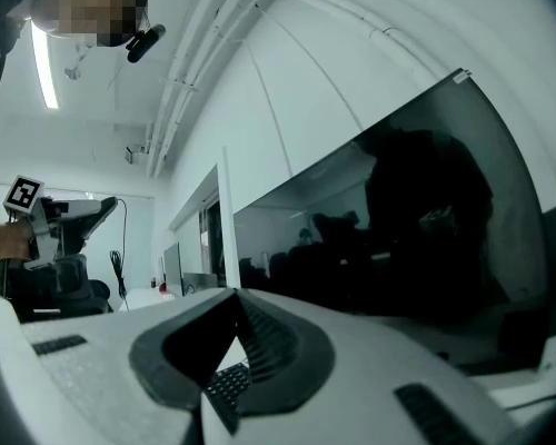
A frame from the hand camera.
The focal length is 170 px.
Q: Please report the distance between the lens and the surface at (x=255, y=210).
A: 0.5 m
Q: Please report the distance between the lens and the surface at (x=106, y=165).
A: 1.9 m
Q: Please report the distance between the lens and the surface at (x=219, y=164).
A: 1.1 m
